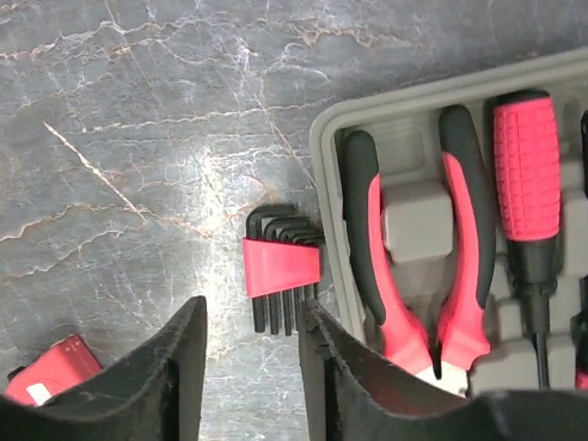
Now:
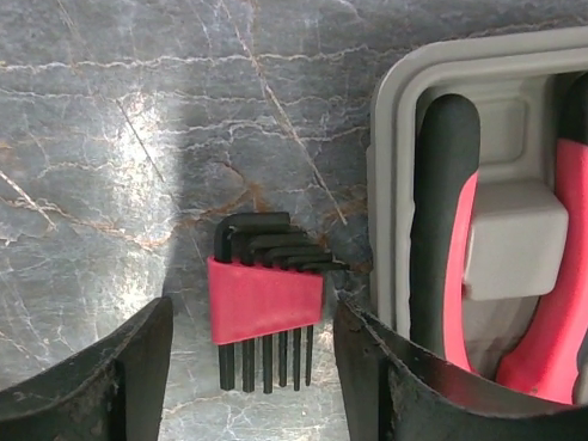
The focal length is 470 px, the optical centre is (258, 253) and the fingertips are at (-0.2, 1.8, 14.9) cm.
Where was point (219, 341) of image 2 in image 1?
[251, 294]
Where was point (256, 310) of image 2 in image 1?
[275, 273]
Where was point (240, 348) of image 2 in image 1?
[267, 300]
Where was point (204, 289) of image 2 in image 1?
[241, 261]
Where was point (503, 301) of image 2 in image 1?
[428, 263]
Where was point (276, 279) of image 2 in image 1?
[287, 250]
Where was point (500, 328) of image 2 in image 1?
[434, 285]
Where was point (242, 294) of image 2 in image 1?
[266, 262]
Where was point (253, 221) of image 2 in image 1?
[270, 213]
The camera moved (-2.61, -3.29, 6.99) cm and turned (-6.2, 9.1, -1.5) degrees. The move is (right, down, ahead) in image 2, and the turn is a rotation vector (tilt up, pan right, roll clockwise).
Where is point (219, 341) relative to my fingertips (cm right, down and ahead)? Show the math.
Same point in image 1: (251, 294)
Lens distortion: small
Corrected for the turn = (251, 294) rotated by (6.2, -9.1, 1.5) degrees = (175, 242)
Disparity in y = 242 - 341 = -99 px
Pixels from centre = 242 - 253 = -11 px
Depth = (focal length * move down - pixels from centre * move ahead) / disparity = (470 * (-3.29) - (-11) * 6.99) / (-99) = (-1546.3 - (-76.89)) / (-99) = -1469.41 / (-99) = 14.8 cm
Right of the camera = (x - centre x) * depth / focal length = (219 - 258) * 14.8 / 470 = -1.2 cm
Down from the camera = (y - centre y) * depth / focal length = (341 - 253) * 14.8 / 470 = 2.8 cm
From the fingertips = (right, down, depth) - fingertips = (-1.2, 2.8, 14.8) - (-0.2, 1.8, 14.9) = (-1.0, 1.0, -0.1) cm
Would closing now pinch that exact spot? yes
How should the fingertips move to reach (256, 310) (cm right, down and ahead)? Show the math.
Same point in image 1: (275, 273)
Lens distortion: small
Corrected for the turn = (275, 273) rotated by (6.2, -9.1, 1.5) degrees = (200, 221)
Disparity in y = 221 - 310 = -89 px
Pixels from centre = 221 - 253 = -32 px
Depth = (focal length * move down - pixels from centre * move ahead) / disparity = (470 * (-3.29) - (-32) * 6.99) / (-89) = (-1546.3 - (-223.68)) / (-89) = -1322.62 / (-89) = 14.9 cm
Right of the camera = (x - centre x) * depth / focal length = (256 - 258) * 14.9 / 470 = -0.1 cm
Down from the camera = (y - centre y) * depth / focal length = (310 - 253) * 14.9 / 470 = 1.8 cm
From the fingertips = (right, down, depth) - fingertips = (-0.1, 1.8, 14.9) - (-0.2, 1.8, 14.9) = (0.1, 0.0, 0.0) cm
Would closing now pinch that exact spot? yes
